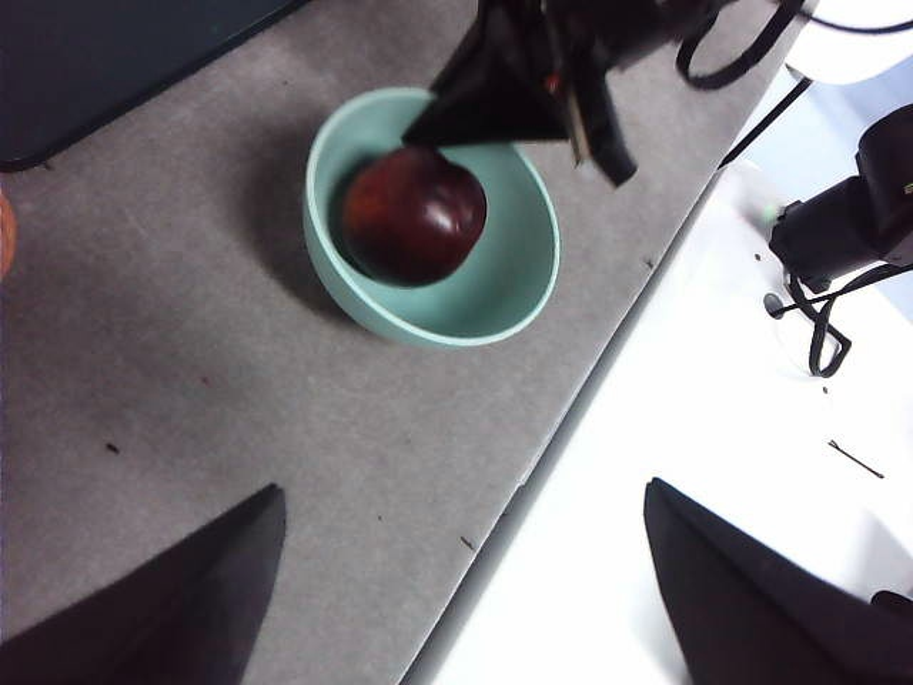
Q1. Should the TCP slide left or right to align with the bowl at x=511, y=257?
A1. right

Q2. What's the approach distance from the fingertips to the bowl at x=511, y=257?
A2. 215mm

